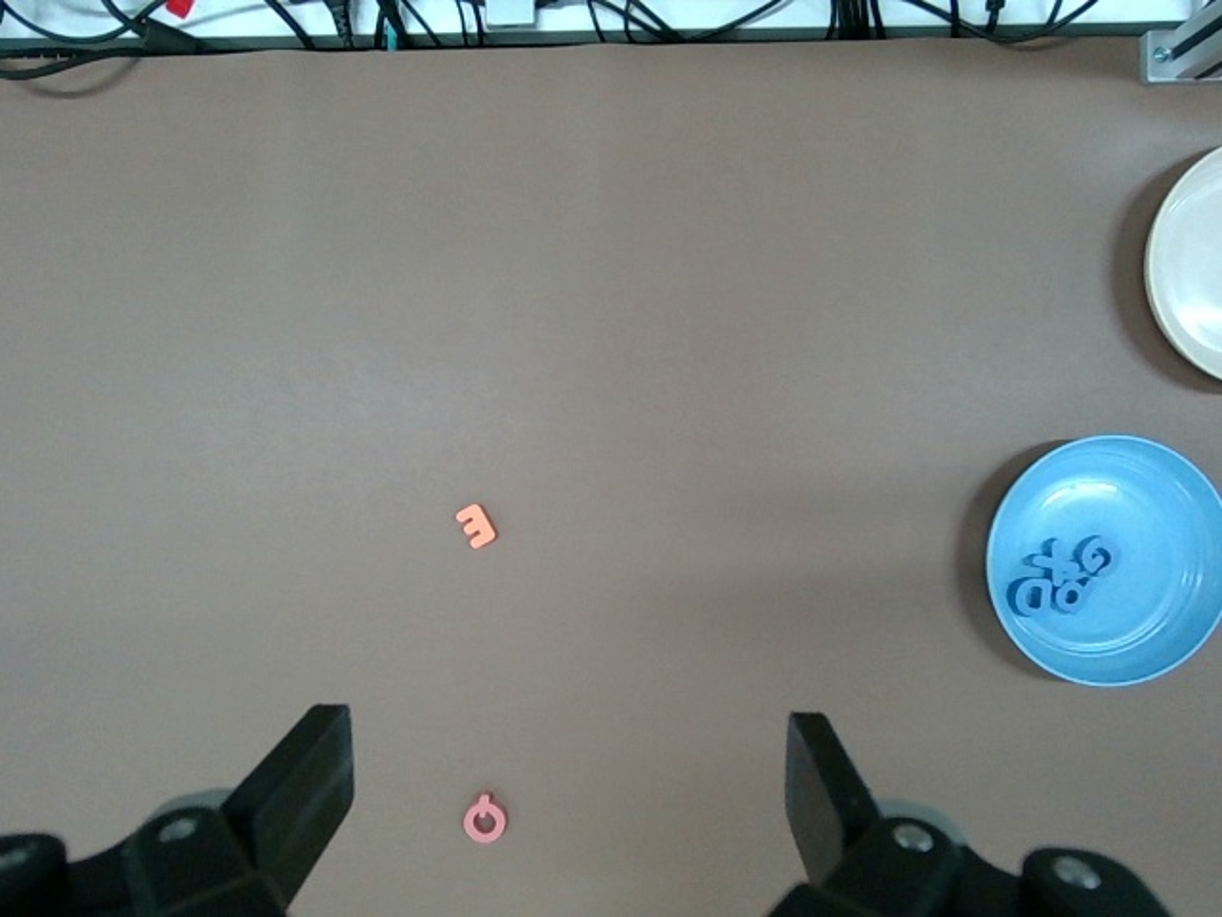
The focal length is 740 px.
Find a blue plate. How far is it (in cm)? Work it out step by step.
Location: (1104, 539)
Edges: (1104, 436), (1104, 684)
Apparent size = 684 - 436 = 248 px
Physical size ≈ 19.9 cm
Depth = focal length * physical size / apparent size = 740 * 19.9 / 248 = 59.4 cm
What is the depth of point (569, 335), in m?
0.59
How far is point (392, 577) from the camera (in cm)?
59.2
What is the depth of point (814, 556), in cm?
60.0
